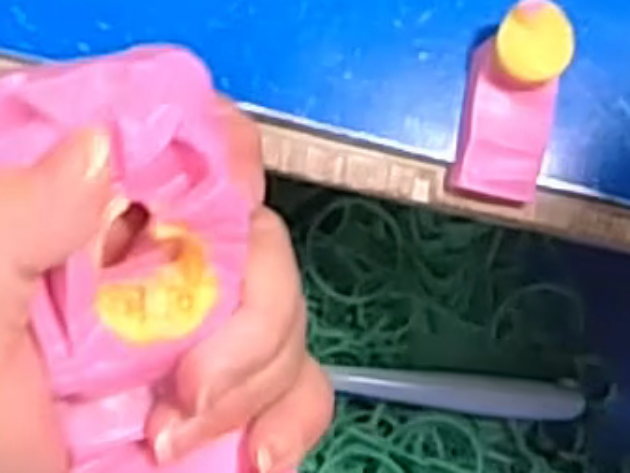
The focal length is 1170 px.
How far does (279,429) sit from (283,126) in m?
0.082

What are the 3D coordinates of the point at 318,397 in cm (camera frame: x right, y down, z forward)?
(0.1, 3.6, 26.4)

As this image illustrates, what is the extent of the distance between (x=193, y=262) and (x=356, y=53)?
8.6cm

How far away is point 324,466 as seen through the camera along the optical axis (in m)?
0.419

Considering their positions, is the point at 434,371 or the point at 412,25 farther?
the point at 434,371

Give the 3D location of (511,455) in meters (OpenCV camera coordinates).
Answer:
(0.072, 0.081, 0.430)

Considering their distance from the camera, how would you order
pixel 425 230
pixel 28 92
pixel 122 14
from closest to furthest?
pixel 28 92 → pixel 122 14 → pixel 425 230

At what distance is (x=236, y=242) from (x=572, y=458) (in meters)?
0.245

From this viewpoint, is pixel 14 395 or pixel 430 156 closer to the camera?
pixel 14 395

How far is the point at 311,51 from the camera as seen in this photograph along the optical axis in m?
0.297

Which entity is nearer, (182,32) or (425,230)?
(182,32)

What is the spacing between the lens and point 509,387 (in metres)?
0.428

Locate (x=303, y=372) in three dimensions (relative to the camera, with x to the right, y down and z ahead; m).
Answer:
(-0.003, 0.031, 0.266)

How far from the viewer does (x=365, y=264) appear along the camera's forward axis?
1.358 ft

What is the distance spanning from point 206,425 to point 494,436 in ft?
0.680

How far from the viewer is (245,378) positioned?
247mm

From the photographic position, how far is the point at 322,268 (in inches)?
16.08

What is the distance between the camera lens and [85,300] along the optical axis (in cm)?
22.5

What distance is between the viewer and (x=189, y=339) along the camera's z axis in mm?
236

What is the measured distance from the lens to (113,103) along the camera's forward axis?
220 mm

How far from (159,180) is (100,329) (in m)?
0.032

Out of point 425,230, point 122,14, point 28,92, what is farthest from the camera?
point 425,230
